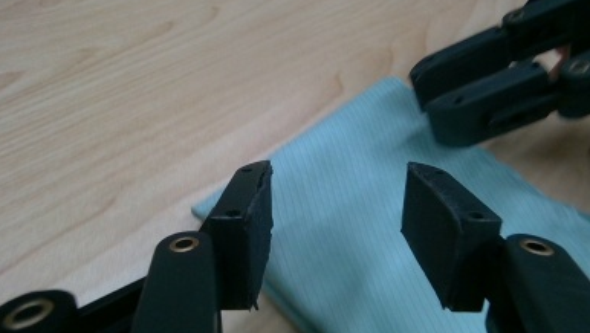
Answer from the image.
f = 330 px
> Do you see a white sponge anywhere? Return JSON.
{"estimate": false}
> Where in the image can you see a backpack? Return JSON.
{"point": null}
